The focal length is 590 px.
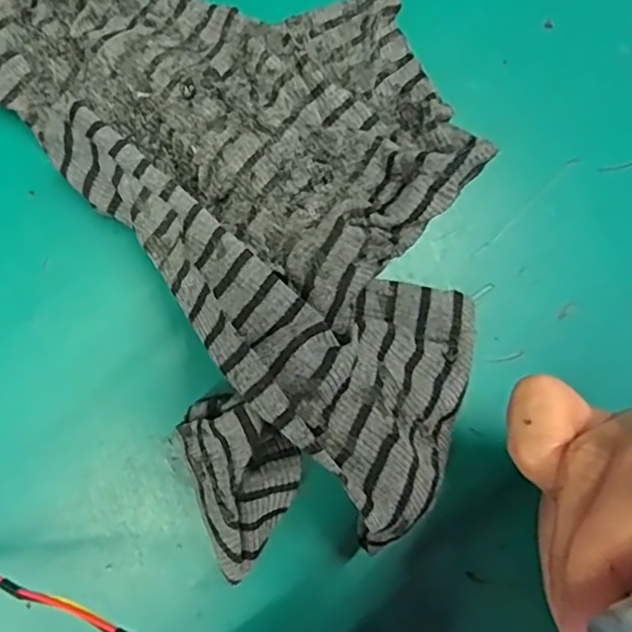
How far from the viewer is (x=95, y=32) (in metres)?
0.218

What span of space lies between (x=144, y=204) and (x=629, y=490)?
14.9 cm

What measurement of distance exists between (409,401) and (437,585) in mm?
67

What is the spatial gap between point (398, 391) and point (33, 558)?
0.134 metres

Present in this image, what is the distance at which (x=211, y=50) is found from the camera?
0.730ft

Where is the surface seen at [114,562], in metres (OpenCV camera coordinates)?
(-0.068, 0.083, 0.193)

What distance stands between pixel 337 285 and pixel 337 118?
6.9cm

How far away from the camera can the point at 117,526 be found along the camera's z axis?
196 millimetres

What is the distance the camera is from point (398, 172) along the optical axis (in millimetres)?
214

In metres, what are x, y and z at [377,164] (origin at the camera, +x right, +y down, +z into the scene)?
(0.020, -0.054, 0.220)

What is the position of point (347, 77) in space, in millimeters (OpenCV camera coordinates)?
(11, -91, 232)

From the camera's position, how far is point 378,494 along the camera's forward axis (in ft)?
0.584

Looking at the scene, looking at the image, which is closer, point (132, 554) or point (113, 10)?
point (132, 554)

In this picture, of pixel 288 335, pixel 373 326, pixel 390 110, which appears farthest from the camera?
pixel 390 110

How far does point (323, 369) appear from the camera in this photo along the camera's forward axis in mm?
176

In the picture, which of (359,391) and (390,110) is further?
(390,110)

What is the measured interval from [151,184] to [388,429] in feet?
0.353

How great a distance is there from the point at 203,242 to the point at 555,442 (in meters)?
0.115

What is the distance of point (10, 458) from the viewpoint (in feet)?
0.647

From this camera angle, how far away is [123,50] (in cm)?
21.3

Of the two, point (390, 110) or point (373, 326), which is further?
point (390, 110)

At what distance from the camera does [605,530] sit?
0.141 meters

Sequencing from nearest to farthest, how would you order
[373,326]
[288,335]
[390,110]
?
[288,335] → [373,326] → [390,110]
